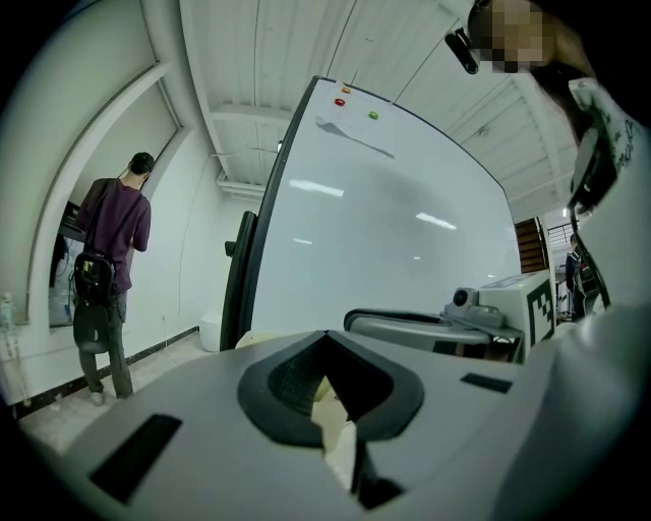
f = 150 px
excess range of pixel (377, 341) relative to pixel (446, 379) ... 0.050 meters
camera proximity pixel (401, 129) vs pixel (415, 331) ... pixel (415, 331)
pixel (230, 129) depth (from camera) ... 1.313 meters
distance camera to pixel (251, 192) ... 2.193 meters
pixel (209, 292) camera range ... 2.026 meters
